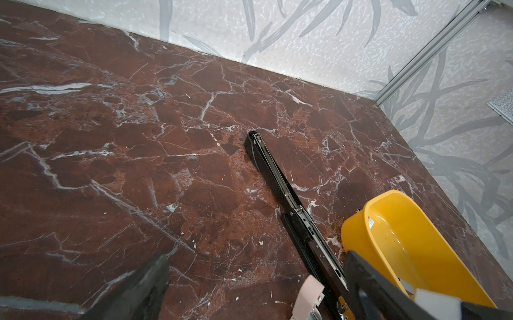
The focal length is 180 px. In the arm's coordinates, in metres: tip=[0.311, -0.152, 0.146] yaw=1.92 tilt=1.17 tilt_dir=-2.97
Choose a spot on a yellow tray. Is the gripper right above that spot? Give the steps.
Yellow tray: at (391, 234)
Going straight down, the gripper lands at: (205, 289)
Gap right in the image ≈ 0.337 m
Gap up in the image ≈ 0.088 m
Image right, in the arm's axes = (cos(yaw), sin(yaw)) = (cos(1.92), sin(1.92)) = (-0.342, 0.940)
Image up, in the arm's axes = (-sin(yaw), cos(yaw)) = (-0.940, -0.342)
Move = gap right × image right + gap up × image up = 0.337 × (-0.342, 0.940) + 0.088 × (-0.940, -0.342) = (-0.198, 0.287) m
Target = tip + move = (0.311, -0.152) + (-0.198, 0.287) = (0.113, 0.135) m
Distance to move = √((-0.198)² + 0.287²) = 0.349 m
Lined up (within 0.02 m)? 0.349 ≥ 0.02, so no
